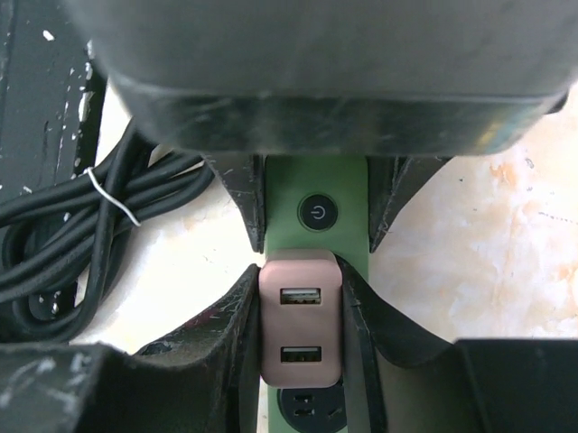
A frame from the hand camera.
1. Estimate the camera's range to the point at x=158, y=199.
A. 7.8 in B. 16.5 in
A
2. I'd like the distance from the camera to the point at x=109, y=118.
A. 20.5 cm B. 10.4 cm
A
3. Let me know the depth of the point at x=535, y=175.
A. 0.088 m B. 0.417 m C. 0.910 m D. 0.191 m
D
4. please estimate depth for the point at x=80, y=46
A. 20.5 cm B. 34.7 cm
A
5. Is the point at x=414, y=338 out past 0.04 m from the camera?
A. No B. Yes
B
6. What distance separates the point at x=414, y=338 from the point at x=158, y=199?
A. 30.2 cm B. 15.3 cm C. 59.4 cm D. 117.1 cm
B
